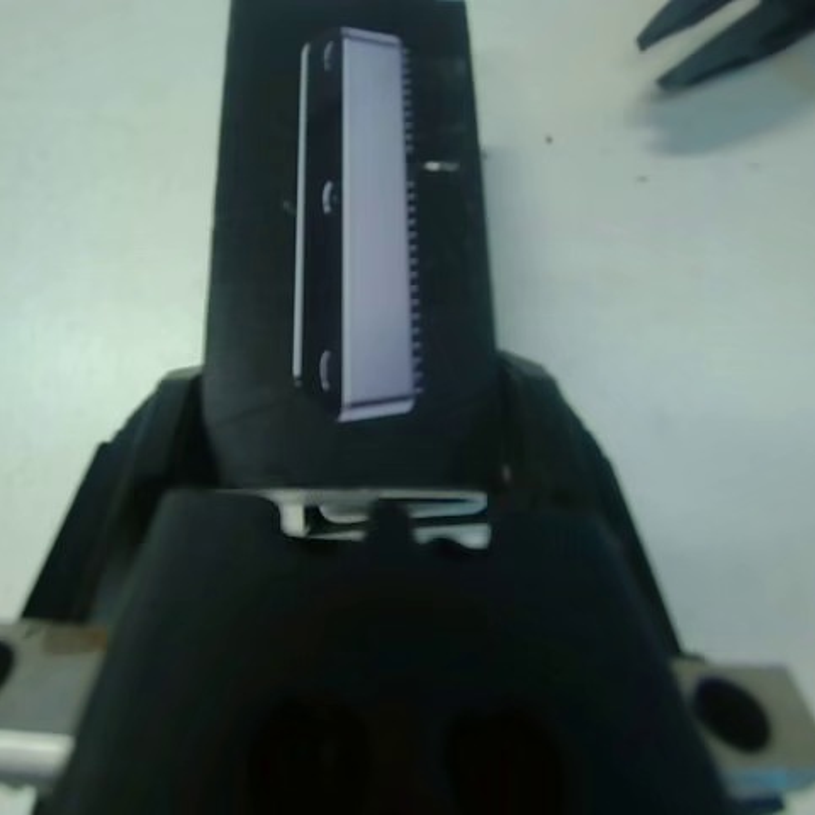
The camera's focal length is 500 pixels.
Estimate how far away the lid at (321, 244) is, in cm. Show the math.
Real size: about 5.4 cm
Edges: (214, 244), (486, 244)
Size in the image = 486 - 214 = 272 px
Depth = focal length * real size / size in the image = 500 * 5.4 / 272 = 9.9 cm
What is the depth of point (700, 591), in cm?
14.2
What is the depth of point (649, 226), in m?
0.15
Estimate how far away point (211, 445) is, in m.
0.09
